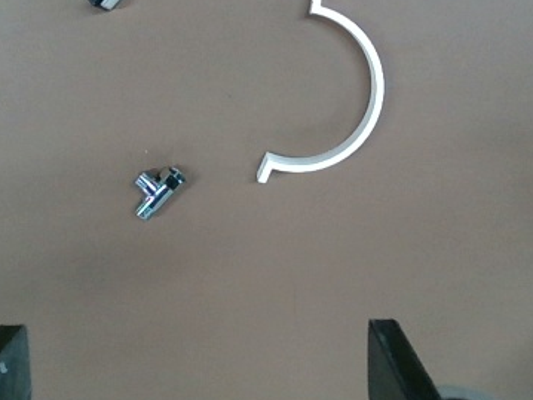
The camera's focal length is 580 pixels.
From the camera's view, which way, left or right, would the gripper need to slide to meet the chrome fitting @ <158, 191>?
=> left
If the gripper moved a little to the left in this view, would it get closer to the chrome fitting @ <158, 191>?
=> yes
